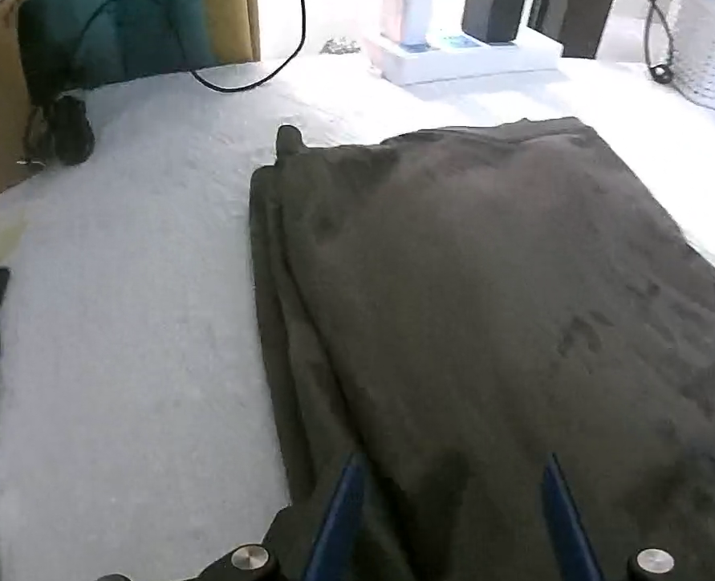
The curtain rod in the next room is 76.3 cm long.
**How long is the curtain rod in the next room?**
76.3 cm

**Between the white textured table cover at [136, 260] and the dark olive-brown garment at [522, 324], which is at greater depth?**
The white textured table cover is deeper.

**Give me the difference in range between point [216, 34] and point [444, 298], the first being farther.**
189 mm farther.

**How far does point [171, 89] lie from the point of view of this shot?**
Point [171, 89] sits about 368 mm away.

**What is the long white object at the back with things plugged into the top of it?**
It looks like a power strip.

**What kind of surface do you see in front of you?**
It is a flat surface with a white, slightly textured covering.

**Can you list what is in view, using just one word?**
Fabric

